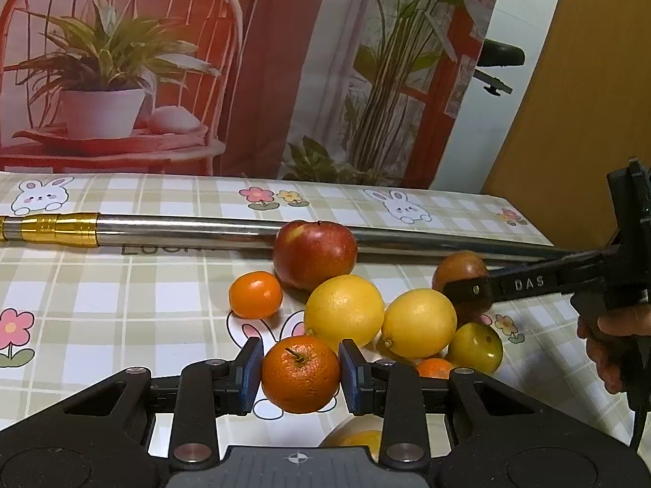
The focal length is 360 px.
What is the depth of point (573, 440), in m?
0.051
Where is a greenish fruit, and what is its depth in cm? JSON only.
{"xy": [474, 346], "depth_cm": 25.2}
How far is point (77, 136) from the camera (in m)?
0.486
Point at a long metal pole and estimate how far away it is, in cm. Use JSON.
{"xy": [190, 230], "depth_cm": 30.3}
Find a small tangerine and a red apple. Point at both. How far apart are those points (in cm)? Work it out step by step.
Small tangerine: pixel (256, 295), depth ≈ 25.6 cm
Red apple: pixel (316, 254), depth ≈ 27.4 cm
Offset across the image ≈ 5.2 cm
Depth offset = 27.4 - 25.6 = 1.8 cm
Total distance = √(offset across the image² + depth offset²) = √(5.2² + 1.8²) = 5.5 cm
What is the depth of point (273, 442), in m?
0.199
